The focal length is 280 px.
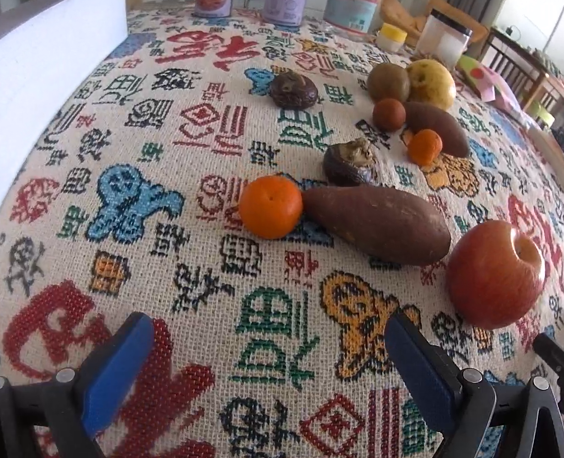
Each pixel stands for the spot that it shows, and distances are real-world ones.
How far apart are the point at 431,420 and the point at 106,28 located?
411 millimetres

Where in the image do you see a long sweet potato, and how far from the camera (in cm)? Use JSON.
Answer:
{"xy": [382, 225], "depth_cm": 13.8}

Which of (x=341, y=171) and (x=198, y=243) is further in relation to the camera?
(x=341, y=171)

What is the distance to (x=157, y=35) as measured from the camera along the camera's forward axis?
0.286 m

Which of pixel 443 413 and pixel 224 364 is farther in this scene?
pixel 224 364

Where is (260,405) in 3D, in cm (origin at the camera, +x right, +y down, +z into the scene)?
(-0.8, 7.7, 10.6)

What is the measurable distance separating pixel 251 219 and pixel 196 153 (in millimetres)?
71

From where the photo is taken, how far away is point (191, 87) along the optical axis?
8.72 inches

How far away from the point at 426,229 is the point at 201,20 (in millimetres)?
420

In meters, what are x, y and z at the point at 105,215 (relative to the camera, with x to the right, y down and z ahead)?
(-0.100, -0.008, 0.140)

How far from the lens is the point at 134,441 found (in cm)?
8.4

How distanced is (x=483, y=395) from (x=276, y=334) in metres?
0.093

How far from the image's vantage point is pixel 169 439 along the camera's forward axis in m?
0.089

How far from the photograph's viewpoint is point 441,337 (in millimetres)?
139

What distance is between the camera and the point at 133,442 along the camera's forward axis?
0.274 feet

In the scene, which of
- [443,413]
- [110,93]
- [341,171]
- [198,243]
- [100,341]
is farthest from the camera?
[110,93]

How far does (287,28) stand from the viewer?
35.2 cm

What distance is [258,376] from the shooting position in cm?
11.3
